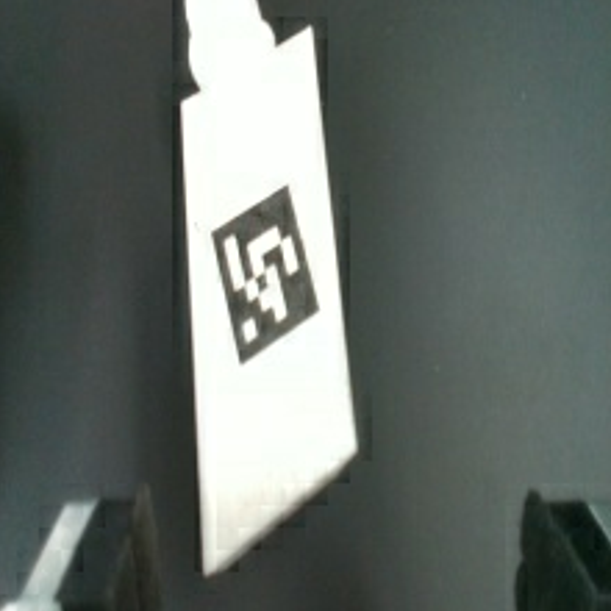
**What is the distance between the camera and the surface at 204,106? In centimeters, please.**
It's about 10.8 centimeters away.

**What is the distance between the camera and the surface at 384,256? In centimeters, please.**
It's about 14.2 centimeters away.

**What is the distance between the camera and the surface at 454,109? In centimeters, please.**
It's about 15.3 centimeters away.

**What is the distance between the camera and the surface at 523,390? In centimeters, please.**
It's about 13.7 centimeters away.

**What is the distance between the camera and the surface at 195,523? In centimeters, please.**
It's about 12.4 centimeters away.

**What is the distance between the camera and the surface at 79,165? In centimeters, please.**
It's about 14.1 centimeters away.

